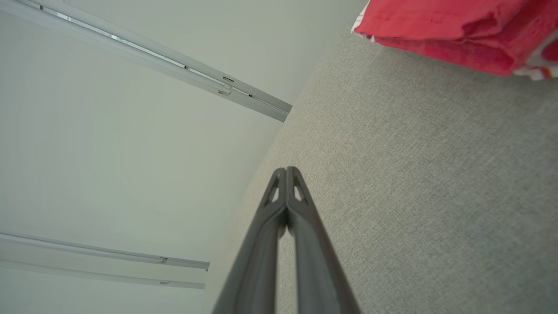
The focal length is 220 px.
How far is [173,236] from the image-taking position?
1.091 meters

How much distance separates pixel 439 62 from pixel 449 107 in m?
0.045

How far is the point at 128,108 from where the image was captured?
2.316ft

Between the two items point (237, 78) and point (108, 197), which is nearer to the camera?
point (237, 78)

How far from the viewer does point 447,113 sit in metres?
0.157

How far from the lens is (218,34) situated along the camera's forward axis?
24.75 inches

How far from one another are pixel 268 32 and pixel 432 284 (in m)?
0.691

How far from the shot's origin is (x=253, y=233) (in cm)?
6.7

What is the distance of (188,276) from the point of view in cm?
118.0

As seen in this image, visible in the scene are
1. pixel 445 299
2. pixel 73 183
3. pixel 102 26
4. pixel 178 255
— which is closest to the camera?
pixel 445 299

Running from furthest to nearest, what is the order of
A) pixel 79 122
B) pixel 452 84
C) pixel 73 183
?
pixel 73 183
pixel 79 122
pixel 452 84

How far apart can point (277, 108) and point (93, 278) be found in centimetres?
111.3

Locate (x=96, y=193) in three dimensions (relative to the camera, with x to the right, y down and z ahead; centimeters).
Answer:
(-76.2, 15.6, 87.8)

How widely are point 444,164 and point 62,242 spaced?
4.986 feet

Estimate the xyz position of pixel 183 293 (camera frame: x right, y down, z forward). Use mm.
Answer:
(-491, 710, 1090)

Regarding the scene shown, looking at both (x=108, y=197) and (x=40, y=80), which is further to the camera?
(x=108, y=197)

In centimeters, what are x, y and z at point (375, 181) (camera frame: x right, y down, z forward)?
(8.8, 2.3, 19.4)

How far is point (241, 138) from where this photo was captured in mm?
827

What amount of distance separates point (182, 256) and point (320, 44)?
4.105ft

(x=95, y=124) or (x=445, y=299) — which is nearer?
(x=445, y=299)

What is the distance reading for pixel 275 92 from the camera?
751 millimetres

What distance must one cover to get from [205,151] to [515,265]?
2.764 feet

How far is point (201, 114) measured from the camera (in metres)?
0.750
